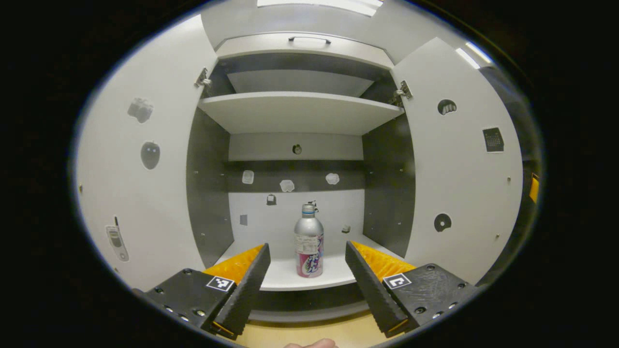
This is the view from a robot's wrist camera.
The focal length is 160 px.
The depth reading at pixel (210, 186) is 0.340 m.
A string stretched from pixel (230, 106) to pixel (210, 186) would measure 0.228 m.
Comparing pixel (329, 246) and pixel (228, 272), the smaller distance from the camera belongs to pixel (228, 272).
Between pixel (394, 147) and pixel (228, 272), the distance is 0.452 m.
